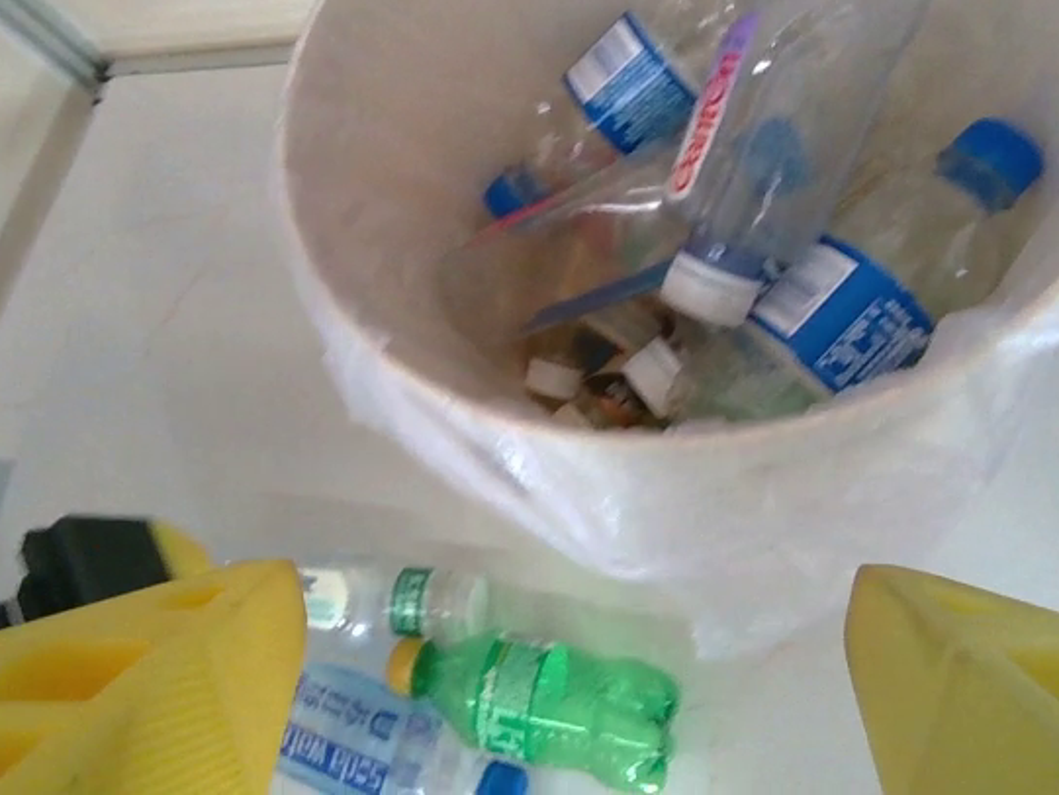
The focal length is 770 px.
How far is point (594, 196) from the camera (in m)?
0.31
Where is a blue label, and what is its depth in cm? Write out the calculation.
Pixel: (629, 91)
Edges: (590, 123), (666, 61)
Span in the image = sqrt((666 - 590)^2 + (123 - 61)^2) = 98 px
Physical span: about 4.2 cm
Depth = focal length * physical span / span in the image = 770 * 4.2 / 98 = 33.0 cm
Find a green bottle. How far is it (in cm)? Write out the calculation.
Pixel: (541, 705)
Edges: (388, 673), (667, 733)
Span in the image = sqrt((667 - 388)^2 + (733 - 673)^2) = 285 px
Physical span: about 15.4 cm
Depth = focal length * physical span / span in the image = 770 * 15.4 / 285 = 41.6 cm
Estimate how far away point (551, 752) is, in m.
0.38
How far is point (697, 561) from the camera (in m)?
0.23
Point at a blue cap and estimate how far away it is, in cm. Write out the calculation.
Pixel: (1003, 149)
Edges: (967, 127), (1034, 181)
Span in the image = sqrt((1034 - 967)^2 + (181 - 127)^2) = 86 px
Physical span: about 3.0 cm
Depth = focal length * physical span / span in the image = 770 * 3.0 / 86 = 26.9 cm
